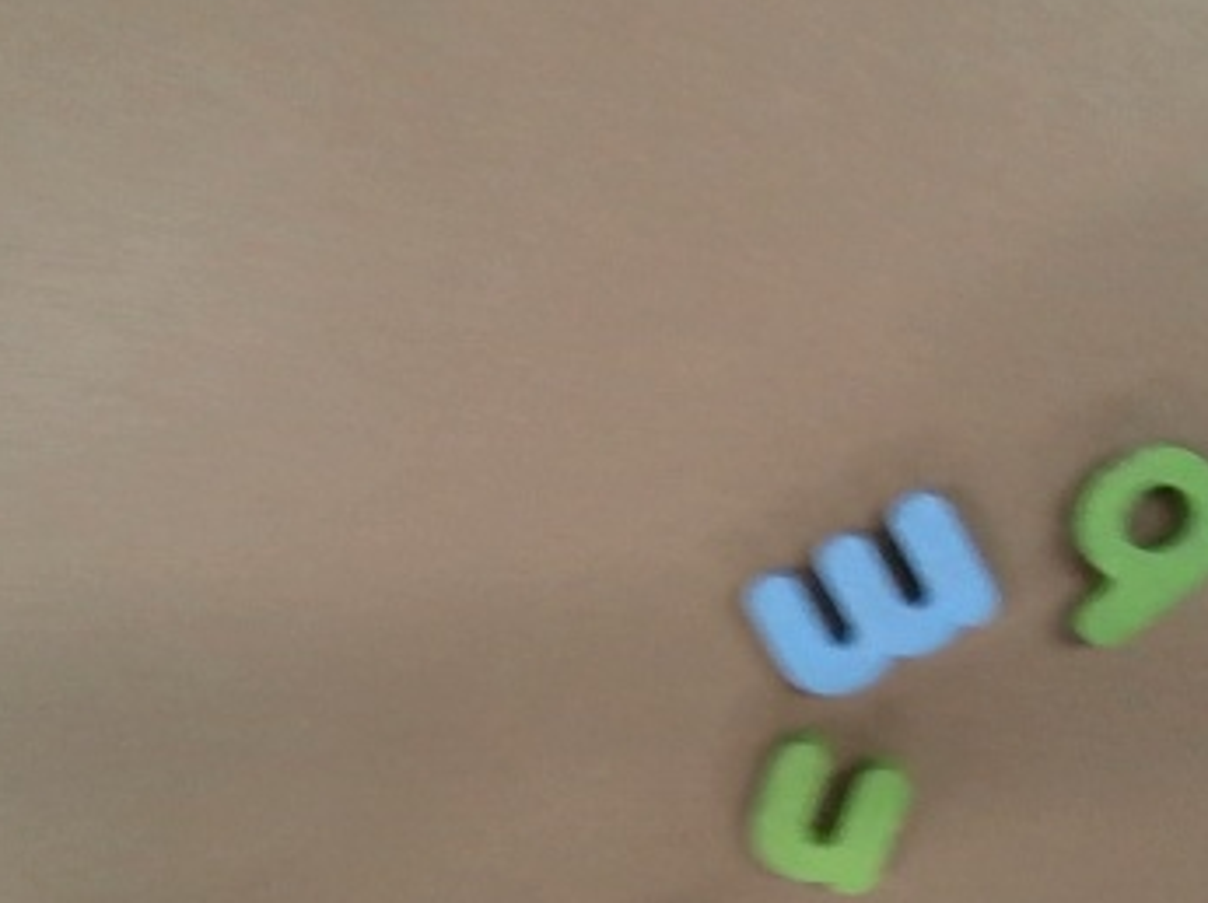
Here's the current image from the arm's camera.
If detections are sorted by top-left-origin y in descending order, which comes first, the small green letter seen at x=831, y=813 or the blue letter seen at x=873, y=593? The small green letter.
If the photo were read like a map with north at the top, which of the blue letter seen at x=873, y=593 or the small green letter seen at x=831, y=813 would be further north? The blue letter.
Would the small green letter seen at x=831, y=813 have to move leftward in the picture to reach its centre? Yes.
